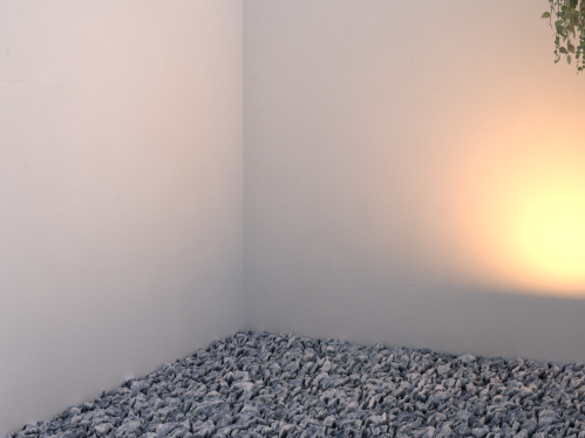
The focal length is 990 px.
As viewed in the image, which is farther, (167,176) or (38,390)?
(167,176)

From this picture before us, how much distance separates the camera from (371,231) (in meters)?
4.34

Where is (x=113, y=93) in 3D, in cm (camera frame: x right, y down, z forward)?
(-63, -46, 383)

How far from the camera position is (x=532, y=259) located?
3.98 m

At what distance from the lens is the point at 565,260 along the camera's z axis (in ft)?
12.8

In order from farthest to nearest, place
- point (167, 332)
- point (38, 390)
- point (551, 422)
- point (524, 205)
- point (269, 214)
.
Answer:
1. point (269, 214)
2. point (167, 332)
3. point (524, 205)
4. point (38, 390)
5. point (551, 422)

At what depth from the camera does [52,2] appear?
354 centimetres

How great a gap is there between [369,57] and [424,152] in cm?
47

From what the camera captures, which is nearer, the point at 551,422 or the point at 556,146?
the point at 551,422

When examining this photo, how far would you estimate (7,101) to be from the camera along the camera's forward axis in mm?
3419

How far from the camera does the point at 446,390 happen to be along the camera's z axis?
3.75 m

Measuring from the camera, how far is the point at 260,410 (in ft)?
12.0

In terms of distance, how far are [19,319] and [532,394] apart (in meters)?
1.80

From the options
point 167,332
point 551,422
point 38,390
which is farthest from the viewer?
point 167,332

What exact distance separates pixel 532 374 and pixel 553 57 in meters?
1.27

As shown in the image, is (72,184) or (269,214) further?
(269,214)

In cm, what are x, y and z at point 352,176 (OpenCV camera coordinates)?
(26, -19, 435)

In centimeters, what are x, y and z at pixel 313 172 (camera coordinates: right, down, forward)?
(10, -20, 444)

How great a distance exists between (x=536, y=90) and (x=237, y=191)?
1.44 metres

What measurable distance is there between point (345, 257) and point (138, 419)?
1.21 metres

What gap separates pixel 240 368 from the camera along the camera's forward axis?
165 inches

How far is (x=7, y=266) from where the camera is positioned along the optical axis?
11.4ft

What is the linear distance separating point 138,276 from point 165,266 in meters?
0.16
